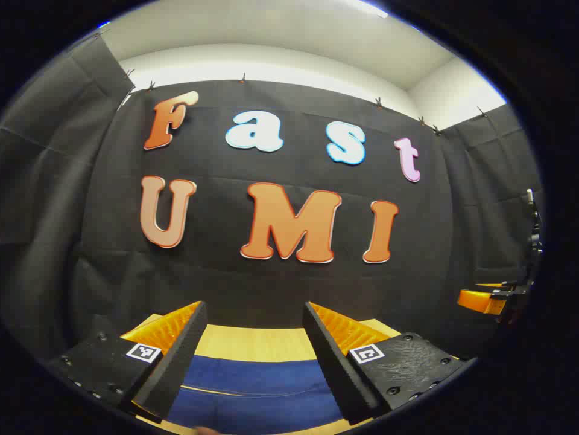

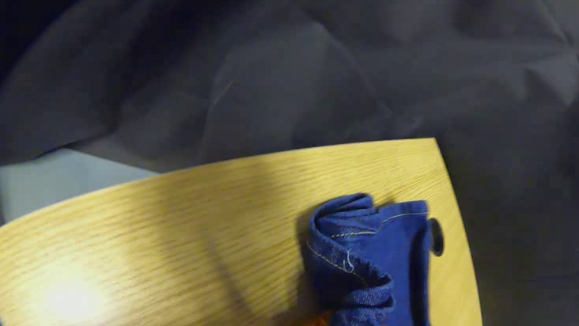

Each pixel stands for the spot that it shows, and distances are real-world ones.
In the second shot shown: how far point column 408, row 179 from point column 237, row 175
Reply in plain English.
Measured point to point, point column 408, row 179 and point column 237, row 175 are 22.5 cm apart.
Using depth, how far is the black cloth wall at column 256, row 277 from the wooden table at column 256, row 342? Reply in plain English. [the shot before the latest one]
Between the black cloth wall at column 256, row 277 and the wooden table at column 256, row 342, the distance is 33.4 cm.
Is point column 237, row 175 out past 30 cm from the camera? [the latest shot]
no
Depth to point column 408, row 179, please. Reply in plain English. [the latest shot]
The image puts point column 408, row 179 at a depth of 28.2 cm.
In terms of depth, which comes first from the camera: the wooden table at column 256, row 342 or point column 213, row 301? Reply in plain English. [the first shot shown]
Of the wooden table at column 256, row 342 and point column 213, row 301, the lower depth value goes to the wooden table at column 256, row 342.
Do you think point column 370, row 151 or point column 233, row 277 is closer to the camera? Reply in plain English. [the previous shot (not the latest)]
Looking at point column 370, row 151 and point column 233, row 277, the camera sits closer to point column 233, row 277.
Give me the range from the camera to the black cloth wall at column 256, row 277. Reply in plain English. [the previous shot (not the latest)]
Seen from the camera, the black cloth wall at column 256, row 277 lies at a depth of 81.0 cm.
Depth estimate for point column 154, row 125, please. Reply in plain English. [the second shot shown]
The z-distance from the camera to point column 154, row 125 is 62.0 cm.
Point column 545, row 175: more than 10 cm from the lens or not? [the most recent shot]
yes
